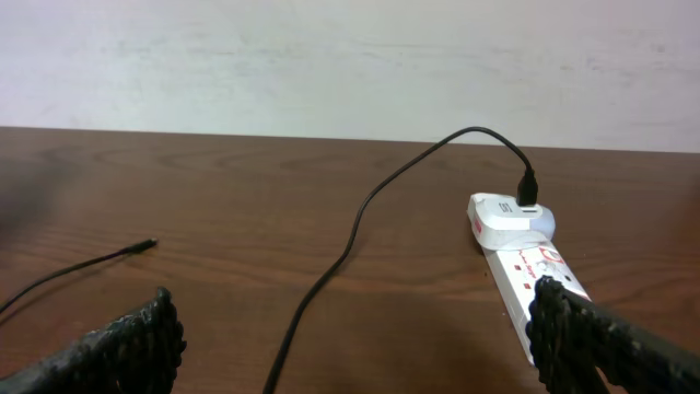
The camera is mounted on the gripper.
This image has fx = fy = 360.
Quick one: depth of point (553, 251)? Approx. 0.334 m.
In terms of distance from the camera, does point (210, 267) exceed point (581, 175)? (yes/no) No.
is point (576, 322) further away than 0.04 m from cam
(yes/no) Yes.
